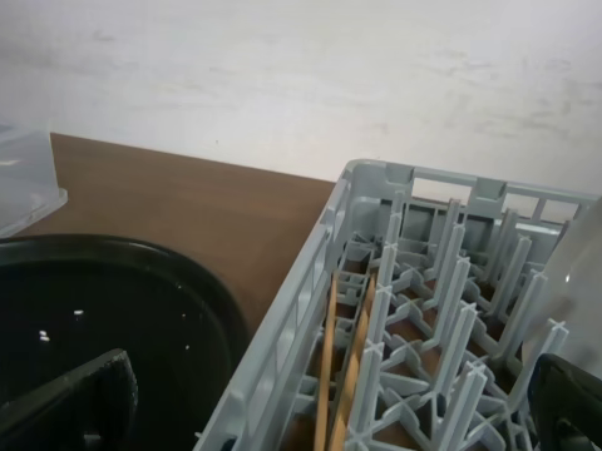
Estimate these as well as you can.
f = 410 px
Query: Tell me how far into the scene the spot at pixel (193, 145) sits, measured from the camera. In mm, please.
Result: 695 millimeters
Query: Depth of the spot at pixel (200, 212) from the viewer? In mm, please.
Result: 538 millimeters
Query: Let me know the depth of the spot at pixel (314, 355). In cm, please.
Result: 31.7 centimeters
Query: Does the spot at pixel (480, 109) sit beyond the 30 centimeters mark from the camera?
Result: Yes
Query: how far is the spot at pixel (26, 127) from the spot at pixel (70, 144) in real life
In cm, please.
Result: 28.7 centimeters
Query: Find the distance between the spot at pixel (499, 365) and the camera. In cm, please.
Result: 31.6 centimeters
